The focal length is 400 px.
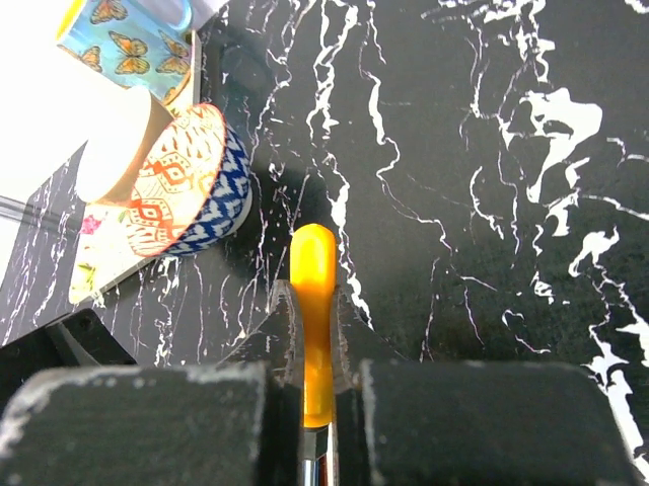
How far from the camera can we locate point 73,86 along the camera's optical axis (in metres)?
0.555

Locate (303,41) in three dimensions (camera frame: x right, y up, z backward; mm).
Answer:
(-21, 175, -335)

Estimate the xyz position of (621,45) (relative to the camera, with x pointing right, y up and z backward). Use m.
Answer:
(0.129, 0.090, -0.174)

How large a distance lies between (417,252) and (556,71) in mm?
109

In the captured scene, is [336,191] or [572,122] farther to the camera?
[336,191]

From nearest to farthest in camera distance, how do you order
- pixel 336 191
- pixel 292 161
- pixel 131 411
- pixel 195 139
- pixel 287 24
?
pixel 131 411 < pixel 336 191 < pixel 292 161 < pixel 195 139 < pixel 287 24

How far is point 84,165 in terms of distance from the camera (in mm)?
372

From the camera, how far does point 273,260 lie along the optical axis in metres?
0.271

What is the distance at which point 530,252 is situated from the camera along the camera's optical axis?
0.170 meters

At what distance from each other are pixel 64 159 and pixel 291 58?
55.5cm

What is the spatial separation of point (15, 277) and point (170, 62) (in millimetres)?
484

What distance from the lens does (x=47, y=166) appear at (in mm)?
701

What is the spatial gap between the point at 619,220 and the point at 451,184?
74mm

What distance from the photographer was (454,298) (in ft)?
0.606

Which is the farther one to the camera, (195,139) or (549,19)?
(195,139)

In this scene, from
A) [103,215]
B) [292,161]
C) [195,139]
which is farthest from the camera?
[103,215]

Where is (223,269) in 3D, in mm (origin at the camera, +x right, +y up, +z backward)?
(-80, -17, -302)

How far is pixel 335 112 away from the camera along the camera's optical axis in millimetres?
280

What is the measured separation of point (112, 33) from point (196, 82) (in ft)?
0.283

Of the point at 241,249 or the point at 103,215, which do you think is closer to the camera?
the point at 241,249

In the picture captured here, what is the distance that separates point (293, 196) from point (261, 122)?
0.096m

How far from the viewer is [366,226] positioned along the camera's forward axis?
9.06 inches

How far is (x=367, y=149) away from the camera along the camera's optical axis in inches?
9.81
